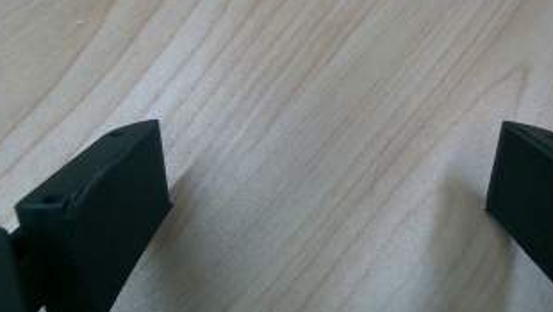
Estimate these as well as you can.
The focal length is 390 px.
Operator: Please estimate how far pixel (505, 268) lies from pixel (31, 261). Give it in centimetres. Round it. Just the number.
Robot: 10
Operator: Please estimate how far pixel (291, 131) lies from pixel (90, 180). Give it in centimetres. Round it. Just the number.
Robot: 6
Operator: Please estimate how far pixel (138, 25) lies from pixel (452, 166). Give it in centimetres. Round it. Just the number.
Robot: 11
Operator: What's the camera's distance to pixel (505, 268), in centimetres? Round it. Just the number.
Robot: 9
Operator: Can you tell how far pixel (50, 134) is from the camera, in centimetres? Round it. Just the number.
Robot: 11
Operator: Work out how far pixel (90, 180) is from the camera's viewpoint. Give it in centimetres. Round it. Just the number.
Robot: 7
